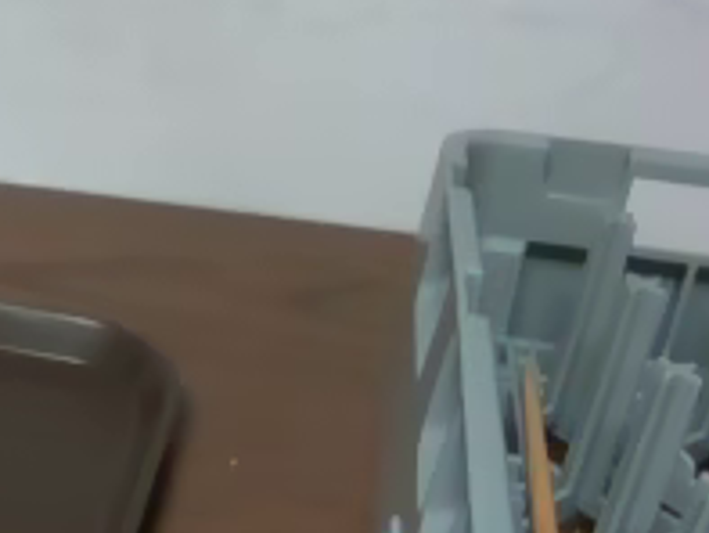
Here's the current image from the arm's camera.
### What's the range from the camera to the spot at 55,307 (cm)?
50.3 centimetres

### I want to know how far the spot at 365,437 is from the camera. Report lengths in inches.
18.0 inches

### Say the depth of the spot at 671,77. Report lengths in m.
0.607 metres

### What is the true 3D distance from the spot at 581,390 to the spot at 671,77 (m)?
0.190 metres

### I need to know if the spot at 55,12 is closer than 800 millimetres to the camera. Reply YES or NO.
YES

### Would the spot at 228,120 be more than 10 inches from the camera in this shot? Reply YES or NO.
YES

